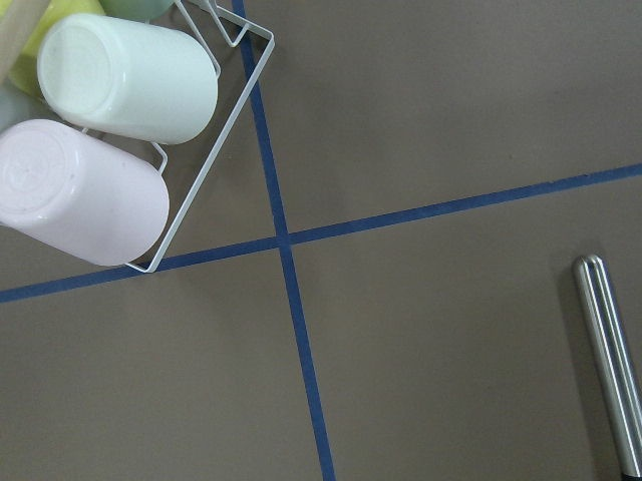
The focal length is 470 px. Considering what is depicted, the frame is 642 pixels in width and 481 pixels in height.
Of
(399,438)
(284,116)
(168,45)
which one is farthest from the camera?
(284,116)

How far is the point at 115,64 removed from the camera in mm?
237

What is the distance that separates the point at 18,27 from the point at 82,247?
0.377ft

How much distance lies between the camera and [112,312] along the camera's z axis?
38.4 cm

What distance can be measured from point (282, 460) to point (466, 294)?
202 millimetres

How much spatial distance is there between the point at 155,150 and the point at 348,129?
16.5cm

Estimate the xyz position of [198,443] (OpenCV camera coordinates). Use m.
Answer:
(-0.099, 0.161, 0.375)

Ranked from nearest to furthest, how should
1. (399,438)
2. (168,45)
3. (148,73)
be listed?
(148,73) → (168,45) → (399,438)

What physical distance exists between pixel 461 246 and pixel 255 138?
0.649 ft

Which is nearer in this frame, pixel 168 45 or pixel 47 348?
pixel 168 45

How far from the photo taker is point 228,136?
0.400 metres

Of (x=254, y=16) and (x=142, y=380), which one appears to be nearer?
(x=142, y=380)

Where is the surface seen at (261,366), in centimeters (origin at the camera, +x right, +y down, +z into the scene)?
(-4.9, 10.1, 38.1)

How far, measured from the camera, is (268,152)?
1.310 ft

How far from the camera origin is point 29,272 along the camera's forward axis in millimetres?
386

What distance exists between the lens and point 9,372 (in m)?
0.378

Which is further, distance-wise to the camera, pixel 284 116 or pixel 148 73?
pixel 284 116

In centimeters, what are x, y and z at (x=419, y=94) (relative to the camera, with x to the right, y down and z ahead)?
(8.5, -12.9, 40.6)

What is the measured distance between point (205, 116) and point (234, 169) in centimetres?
9.1

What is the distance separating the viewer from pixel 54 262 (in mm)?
387

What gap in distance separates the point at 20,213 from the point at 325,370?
0.246 metres

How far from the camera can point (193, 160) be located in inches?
15.60

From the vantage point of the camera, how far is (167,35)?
28.0 centimetres
